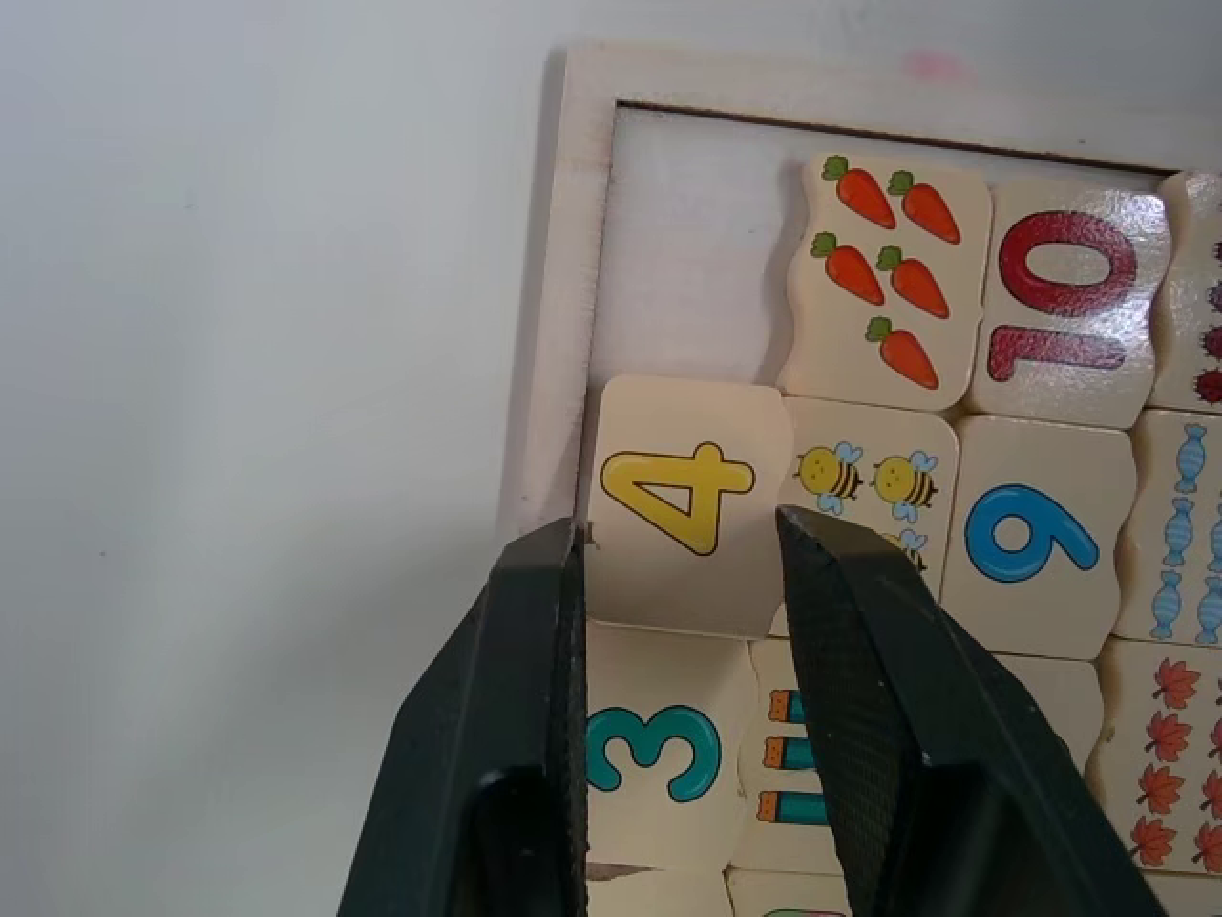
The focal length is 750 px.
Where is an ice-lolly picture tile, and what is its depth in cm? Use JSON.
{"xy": [694, 457], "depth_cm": 10.4}
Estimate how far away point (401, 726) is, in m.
0.065
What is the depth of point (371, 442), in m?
0.113
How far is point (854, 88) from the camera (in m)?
0.111
